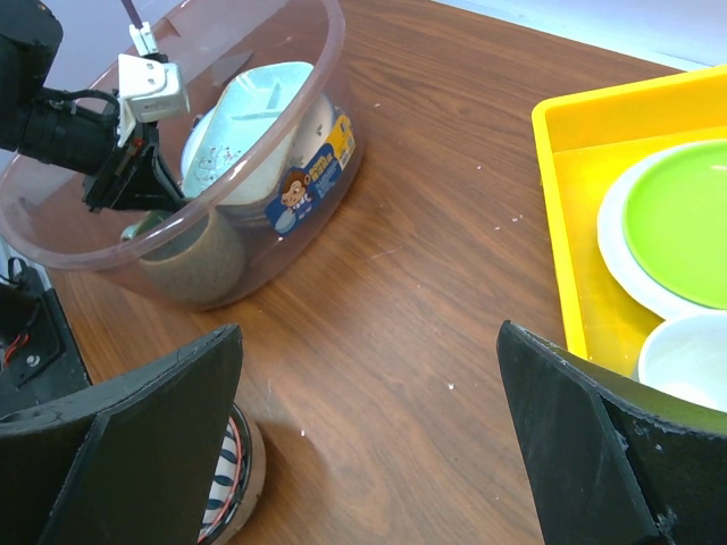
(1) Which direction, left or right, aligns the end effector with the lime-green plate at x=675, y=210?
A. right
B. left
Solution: A.
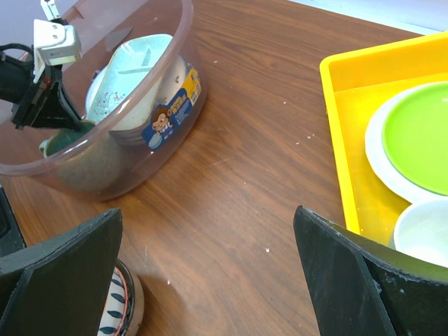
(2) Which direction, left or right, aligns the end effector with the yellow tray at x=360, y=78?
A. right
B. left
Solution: A.
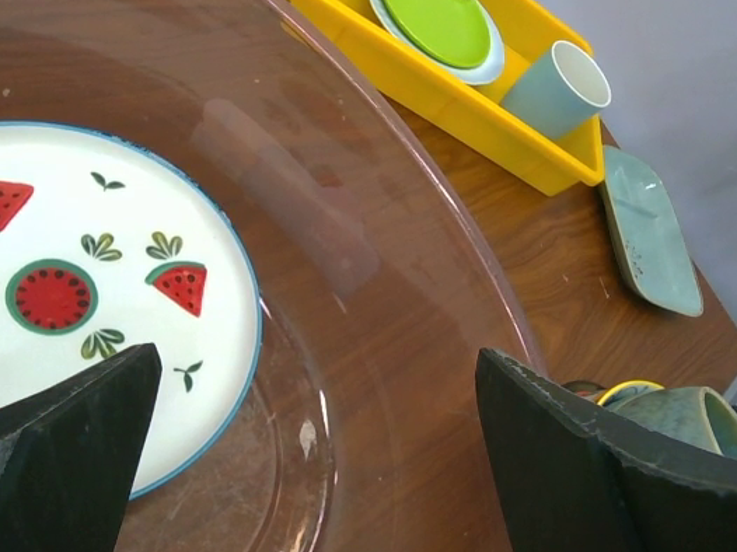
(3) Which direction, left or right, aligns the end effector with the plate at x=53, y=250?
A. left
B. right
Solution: A.
